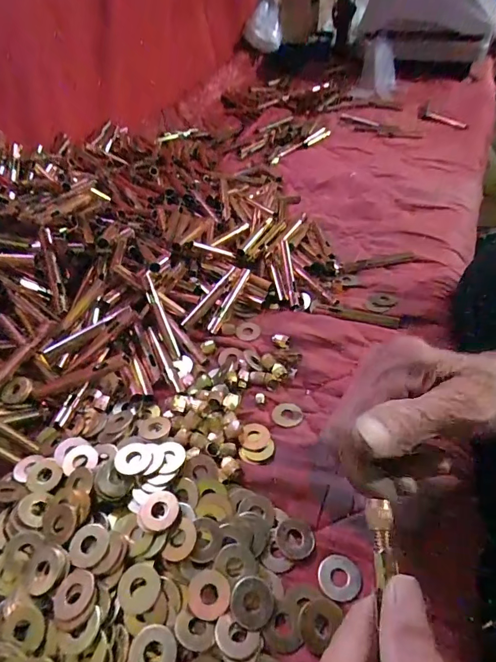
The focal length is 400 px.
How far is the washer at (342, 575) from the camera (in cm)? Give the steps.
Edges: (339, 554), (339, 603)
True size ~ 2.9 cm
Apparent size = 603 - 554 = 49 px
Depth = focal length * true size / apparent size = 400 * 2.9 / 49 = 23.7 cm
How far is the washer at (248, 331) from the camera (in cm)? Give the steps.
Edges: (235, 331), (260, 331)
True size ~ 2.5 cm
Apparent size = 260 - 235 = 25 px
Depth = focal length * true size / apparent size = 400 * 2.5 / 25 = 40.0 cm
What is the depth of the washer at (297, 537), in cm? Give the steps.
Edges: (295, 519), (295, 561)
True size ~ 2.7 cm
Apparent size = 561 - 519 = 42 px
Depth = focal length * true size / apparent size = 400 * 2.7 / 42 = 25.7 cm
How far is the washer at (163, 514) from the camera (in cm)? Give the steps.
Edges: (138, 512), (179, 512)
True size ~ 2.6 cm
Apparent size = 179 - 138 = 41 px
Depth = focal length * true size / apparent size = 400 * 2.6 / 41 = 25.4 cm
